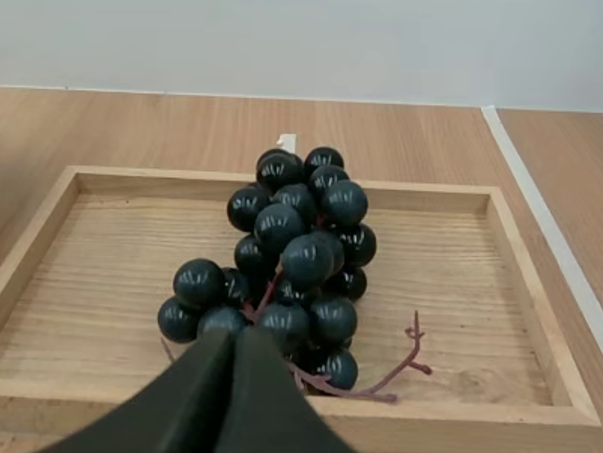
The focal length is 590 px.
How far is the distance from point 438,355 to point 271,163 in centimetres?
11.9

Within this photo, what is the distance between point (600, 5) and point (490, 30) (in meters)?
0.082

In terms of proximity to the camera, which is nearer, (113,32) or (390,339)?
(390,339)

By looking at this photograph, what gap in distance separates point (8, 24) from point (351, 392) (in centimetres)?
39.5

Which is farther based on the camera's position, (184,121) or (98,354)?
(184,121)

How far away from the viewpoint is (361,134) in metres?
0.438

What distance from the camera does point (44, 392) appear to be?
22.7 cm

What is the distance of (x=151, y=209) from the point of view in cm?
34.2

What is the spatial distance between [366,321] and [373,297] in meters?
0.016

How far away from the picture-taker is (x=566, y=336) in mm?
290

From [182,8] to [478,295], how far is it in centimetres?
30.3

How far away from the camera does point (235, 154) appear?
0.411 m

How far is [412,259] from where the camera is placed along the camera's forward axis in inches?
12.50

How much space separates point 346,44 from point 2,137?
26.6cm

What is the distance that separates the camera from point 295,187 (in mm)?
272

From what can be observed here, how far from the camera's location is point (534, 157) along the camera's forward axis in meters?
0.422

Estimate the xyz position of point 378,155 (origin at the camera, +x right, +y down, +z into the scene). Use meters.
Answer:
(0.055, -0.051, 0.415)

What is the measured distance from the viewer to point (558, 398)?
243mm

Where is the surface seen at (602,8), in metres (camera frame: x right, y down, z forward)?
(0.227, -0.165, 0.427)

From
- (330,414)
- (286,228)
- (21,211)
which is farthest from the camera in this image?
(21,211)

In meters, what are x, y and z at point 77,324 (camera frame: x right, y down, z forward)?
(-0.104, 0.045, 0.274)

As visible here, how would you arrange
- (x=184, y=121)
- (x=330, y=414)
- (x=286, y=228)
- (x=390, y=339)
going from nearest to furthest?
1. (x=330, y=414)
2. (x=286, y=228)
3. (x=390, y=339)
4. (x=184, y=121)

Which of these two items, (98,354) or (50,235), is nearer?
(98,354)
